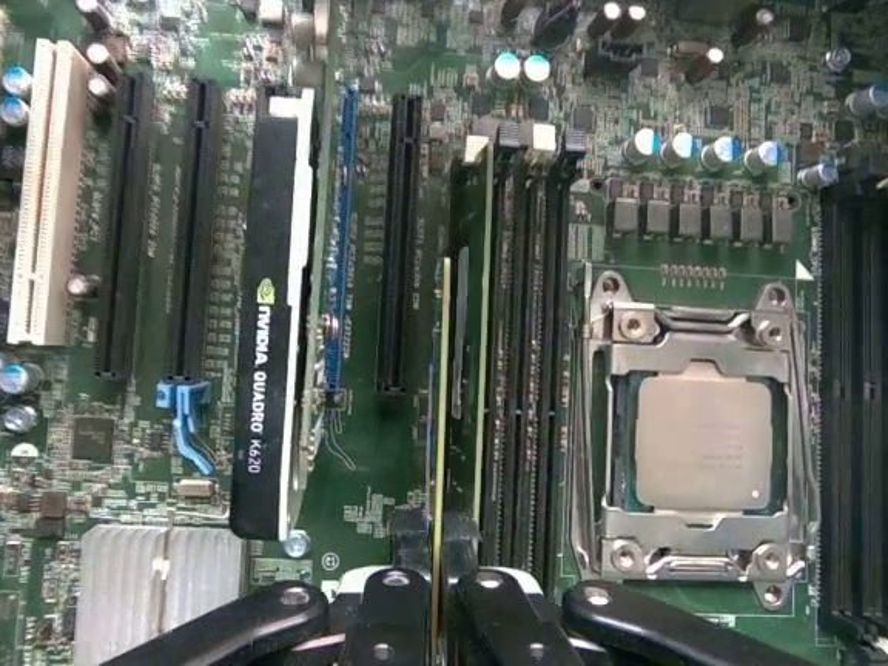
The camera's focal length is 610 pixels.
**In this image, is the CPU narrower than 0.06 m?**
yes

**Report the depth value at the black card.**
0.116 m

